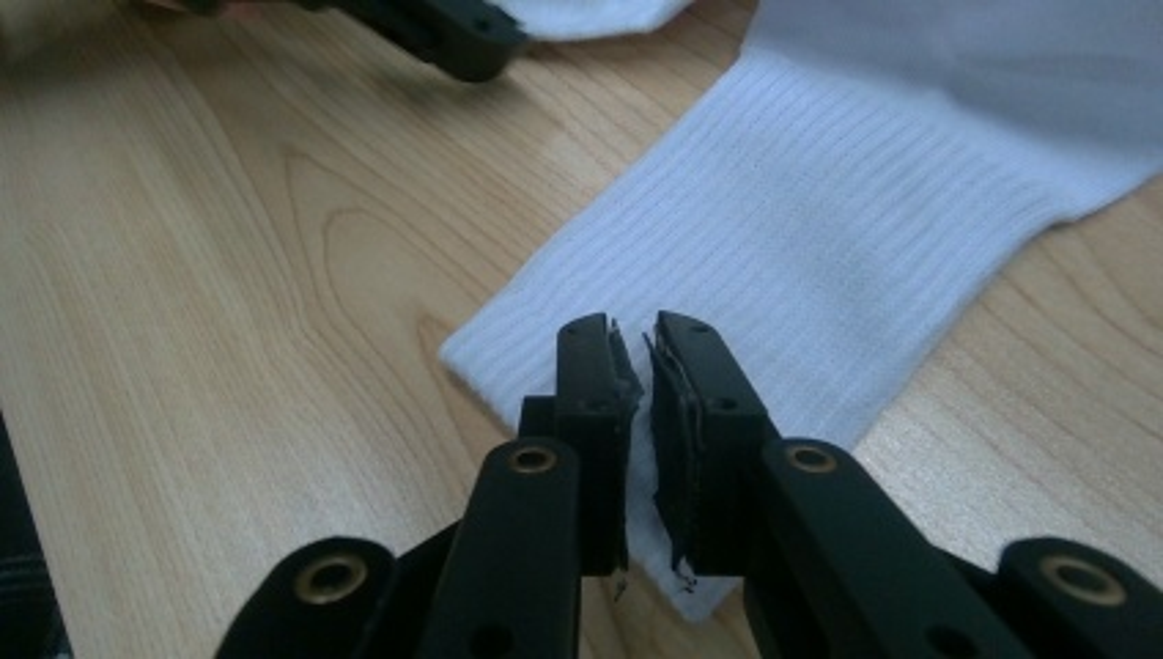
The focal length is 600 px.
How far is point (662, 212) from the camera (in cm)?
11.9
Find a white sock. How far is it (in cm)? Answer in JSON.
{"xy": [914, 130], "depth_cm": 12.7}
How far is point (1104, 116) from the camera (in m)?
0.117
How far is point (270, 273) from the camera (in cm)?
15.2
